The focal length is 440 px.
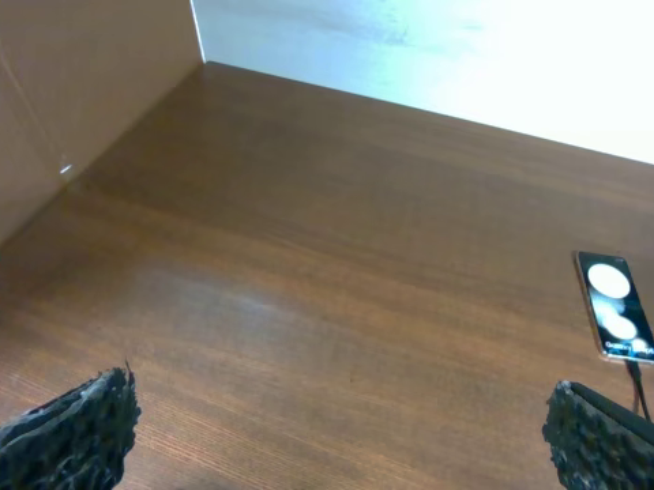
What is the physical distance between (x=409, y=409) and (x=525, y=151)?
53.7 centimetres

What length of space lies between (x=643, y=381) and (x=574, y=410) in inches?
21.16

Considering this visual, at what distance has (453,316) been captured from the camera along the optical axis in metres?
0.548

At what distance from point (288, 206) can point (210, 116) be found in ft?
0.886

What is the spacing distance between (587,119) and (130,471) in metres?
0.852

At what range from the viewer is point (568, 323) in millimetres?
547

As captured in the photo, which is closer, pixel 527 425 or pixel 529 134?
pixel 527 425

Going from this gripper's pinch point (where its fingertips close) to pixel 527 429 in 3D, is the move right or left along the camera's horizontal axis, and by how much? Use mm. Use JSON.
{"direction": "right", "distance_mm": 211}

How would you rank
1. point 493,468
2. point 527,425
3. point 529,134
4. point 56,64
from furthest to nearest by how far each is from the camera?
point 529,134
point 56,64
point 527,425
point 493,468

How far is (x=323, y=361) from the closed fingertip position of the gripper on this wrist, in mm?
420

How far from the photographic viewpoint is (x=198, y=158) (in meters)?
0.727

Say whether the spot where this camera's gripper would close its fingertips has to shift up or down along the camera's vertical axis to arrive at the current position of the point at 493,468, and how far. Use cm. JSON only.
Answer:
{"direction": "down", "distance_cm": 19.1}

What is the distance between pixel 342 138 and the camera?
0.782m

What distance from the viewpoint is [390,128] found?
2.649 ft

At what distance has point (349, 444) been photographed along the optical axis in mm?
445

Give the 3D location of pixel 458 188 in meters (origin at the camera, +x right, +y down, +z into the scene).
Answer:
(0.214, -0.092, 0.708)

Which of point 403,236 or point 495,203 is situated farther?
point 495,203

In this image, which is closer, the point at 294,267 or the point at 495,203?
the point at 294,267

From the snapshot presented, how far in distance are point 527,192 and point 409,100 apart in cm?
29.4

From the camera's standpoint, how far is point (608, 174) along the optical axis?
2.459ft

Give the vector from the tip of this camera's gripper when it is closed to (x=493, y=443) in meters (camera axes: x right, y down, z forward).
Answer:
(0.170, 0.173, 0.354)

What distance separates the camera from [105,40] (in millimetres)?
681

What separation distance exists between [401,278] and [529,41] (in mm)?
459

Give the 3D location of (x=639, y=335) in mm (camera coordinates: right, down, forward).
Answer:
(395, 114, 532)

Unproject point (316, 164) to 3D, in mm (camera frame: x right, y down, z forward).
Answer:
(-16, -133, 731)

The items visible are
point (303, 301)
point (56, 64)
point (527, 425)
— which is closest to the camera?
point (527, 425)

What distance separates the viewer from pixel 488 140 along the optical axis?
796mm
